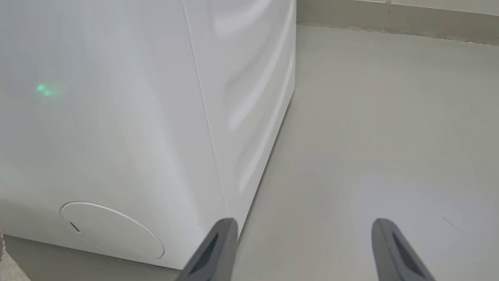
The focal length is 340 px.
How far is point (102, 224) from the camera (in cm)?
32.4
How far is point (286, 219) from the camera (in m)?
0.444
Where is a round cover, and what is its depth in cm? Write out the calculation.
Pixel: (112, 230)
Edge pixels: (60, 215), (164, 250)
Apparent size = √((164 - 60)² + (250 - 215)²) = 110 px
Actual size ≈ 10.6 cm
Depth = focal length · actual size / apparent size = 340 · 10.6 / 110 = 32.8 cm
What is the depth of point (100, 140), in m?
0.234
